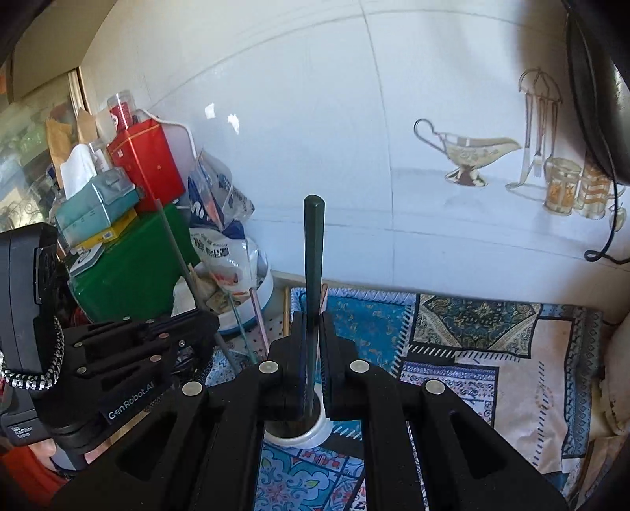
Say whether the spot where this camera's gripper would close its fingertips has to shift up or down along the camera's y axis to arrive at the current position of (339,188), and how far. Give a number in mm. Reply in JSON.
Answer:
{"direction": "up", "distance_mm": 135}

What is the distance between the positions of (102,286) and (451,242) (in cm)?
56.6

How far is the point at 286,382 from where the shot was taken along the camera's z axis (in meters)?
0.073

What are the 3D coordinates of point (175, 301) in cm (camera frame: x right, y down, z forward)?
(-24.1, 7.6, 39.2)

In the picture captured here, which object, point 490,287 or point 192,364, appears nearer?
point 490,287

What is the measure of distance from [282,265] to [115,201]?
0.363 metres

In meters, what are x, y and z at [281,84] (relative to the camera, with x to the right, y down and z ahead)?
(-0.034, -0.226, 0.252)

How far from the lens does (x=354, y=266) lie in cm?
40.8

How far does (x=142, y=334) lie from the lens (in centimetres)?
13.6

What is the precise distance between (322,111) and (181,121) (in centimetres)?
27.5

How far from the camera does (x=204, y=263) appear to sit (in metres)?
0.396

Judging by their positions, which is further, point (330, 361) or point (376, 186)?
point (376, 186)

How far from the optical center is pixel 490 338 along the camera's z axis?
319mm

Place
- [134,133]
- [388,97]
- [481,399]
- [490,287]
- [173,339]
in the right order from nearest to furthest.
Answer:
[173,339] < [388,97] < [481,399] < [490,287] < [134,133]

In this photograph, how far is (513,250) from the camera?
0.249 meters

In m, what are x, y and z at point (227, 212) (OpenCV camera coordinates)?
(-0.109, -0.065, 0.313)

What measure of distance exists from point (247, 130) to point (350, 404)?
0.365 meters

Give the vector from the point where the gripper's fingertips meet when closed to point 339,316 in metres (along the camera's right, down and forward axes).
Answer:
(0.058, 0.069, 0.314)

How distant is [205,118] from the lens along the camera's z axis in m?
0.330

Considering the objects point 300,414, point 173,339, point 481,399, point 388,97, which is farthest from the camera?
point 481,399

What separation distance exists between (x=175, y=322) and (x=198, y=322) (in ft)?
0.056

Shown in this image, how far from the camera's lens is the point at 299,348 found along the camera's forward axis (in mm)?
89

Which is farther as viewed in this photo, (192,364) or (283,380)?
(192,364)

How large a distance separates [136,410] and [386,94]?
0.331 meters

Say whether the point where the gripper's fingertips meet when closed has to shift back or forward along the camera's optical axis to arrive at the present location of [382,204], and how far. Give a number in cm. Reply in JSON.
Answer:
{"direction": "forward", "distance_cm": 18.2}

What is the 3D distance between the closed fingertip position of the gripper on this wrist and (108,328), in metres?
0.150

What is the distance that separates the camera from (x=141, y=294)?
0.387m
